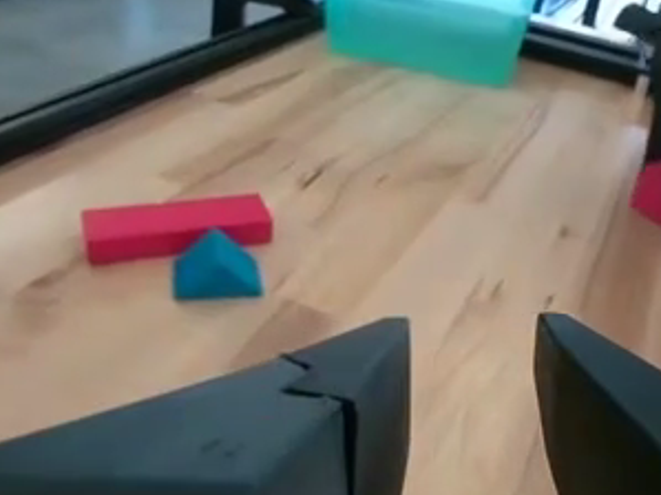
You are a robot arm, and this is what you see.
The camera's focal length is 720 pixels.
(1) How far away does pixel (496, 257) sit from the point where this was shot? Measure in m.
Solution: 0.40
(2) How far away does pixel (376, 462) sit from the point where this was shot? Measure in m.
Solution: 0.08
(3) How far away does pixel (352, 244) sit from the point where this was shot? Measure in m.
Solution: 0.39
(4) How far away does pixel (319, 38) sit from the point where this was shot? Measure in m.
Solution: 0.69
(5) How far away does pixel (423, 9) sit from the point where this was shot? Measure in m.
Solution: 0.59
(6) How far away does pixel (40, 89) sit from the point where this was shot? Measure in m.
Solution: 2.68
